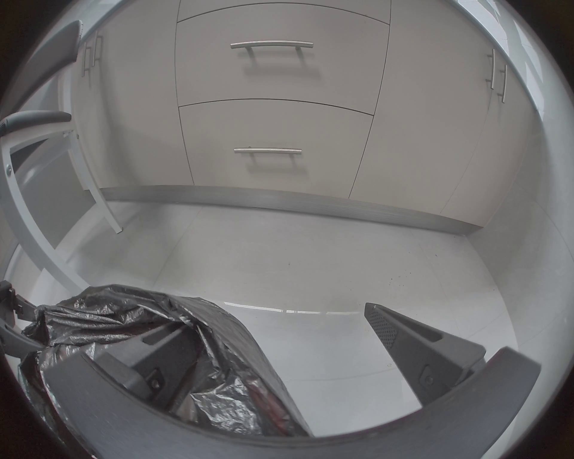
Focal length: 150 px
Query: distance camera the surface at (398, 264)
Result: 15.4 inches
Query: Would you say the surface at (407, 167) or the surface at (247, 191) is farther from the camera?
Result: the surface at (247, 191)
Query: Estimate the distance from the camera to the surface at (416, 246).
Result: 17.8 inches
